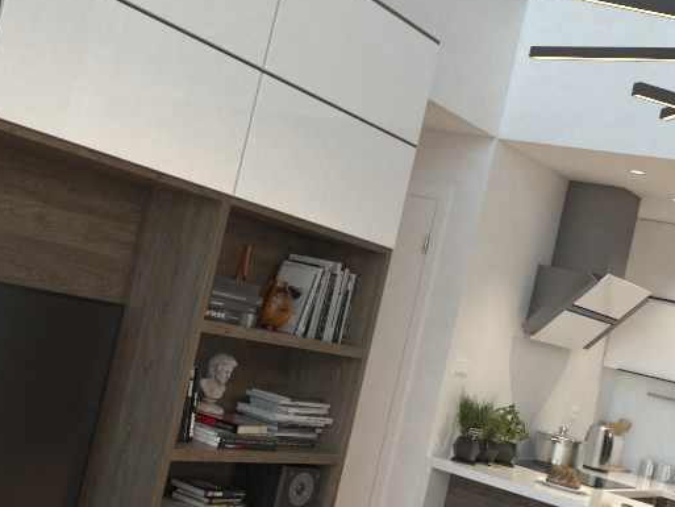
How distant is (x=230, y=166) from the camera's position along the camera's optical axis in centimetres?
344

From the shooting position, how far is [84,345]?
3333mm

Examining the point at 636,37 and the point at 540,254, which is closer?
the point at 636,37

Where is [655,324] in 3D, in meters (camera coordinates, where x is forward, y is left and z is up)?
(7.20, -1.93, -0.43)

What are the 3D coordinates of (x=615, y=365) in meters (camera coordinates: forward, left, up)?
(7.29, -1.70, -0.69)

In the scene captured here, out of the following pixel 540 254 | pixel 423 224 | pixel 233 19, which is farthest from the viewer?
pixel 540 254

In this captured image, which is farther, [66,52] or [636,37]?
[636,37]

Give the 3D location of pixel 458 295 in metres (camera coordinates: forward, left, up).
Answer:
(5.60, -0.57, -0.20)

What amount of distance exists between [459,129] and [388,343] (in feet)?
3.59

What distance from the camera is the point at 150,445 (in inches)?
137

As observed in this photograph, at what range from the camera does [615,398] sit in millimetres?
7585

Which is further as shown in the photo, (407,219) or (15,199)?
(407,219)

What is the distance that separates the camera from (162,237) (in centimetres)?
357

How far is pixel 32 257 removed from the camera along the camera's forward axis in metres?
3.29

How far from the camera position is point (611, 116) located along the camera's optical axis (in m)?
5.35

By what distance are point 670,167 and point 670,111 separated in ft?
8.45

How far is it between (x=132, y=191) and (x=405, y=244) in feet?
7.94

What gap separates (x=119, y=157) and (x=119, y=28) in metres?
0.34

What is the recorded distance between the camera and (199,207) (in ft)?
11.5

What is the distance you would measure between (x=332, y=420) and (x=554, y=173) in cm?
251

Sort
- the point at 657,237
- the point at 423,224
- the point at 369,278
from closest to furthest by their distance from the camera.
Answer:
the point at 369,278
the point at 423,224
the point at 657,237

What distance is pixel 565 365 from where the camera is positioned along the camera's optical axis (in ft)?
22.4

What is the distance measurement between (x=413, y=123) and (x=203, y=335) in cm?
109
